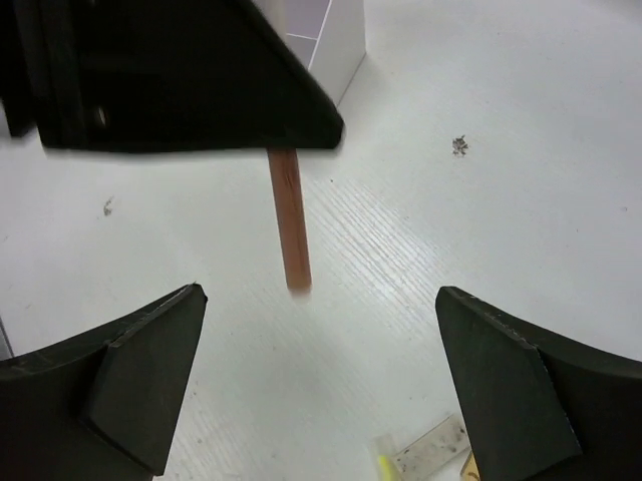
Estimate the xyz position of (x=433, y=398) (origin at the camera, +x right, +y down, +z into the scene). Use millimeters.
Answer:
(83, 115, 282)

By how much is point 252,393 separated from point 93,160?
0.319 m

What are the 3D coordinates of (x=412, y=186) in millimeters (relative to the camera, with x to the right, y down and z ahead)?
(85, -47, 354)

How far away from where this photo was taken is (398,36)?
0.432m

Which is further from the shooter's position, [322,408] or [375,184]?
[375,184]

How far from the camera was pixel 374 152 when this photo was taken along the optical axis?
0.377m

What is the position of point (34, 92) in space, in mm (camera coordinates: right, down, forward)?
(-69, -36, 95)

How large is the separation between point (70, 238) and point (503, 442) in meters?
0.430

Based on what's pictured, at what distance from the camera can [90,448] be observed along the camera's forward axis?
78 millimetres

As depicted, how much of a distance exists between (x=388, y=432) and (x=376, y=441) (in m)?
0.011

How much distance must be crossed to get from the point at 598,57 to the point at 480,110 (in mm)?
124

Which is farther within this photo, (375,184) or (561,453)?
(375,184)

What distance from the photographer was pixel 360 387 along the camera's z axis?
294 millimetres

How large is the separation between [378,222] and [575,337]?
170 mm

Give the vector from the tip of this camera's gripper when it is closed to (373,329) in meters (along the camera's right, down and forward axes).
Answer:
(0.044, 0.050, 0.161)

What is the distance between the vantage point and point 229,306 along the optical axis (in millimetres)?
340

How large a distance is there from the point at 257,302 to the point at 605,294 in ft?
0.883

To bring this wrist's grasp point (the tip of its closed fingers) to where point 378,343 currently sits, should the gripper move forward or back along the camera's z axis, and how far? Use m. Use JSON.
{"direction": "forward", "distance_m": 0.155}

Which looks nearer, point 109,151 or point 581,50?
point 109,151

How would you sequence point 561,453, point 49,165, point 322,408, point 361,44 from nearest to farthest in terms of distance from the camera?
1. point 561,453
2. point 322,408
3. point 361,44
4. point 49,165

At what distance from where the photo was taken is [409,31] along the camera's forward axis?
16.99 inches

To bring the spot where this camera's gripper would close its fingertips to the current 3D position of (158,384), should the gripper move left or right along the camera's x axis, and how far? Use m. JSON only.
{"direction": "left", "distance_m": 0.044}

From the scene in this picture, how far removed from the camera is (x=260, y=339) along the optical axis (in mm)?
323

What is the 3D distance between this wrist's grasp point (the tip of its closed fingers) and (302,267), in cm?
2.8

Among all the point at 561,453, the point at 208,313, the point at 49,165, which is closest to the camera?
the point at 561,453

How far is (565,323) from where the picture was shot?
28.6 cm

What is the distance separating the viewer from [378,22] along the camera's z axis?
1.465ft
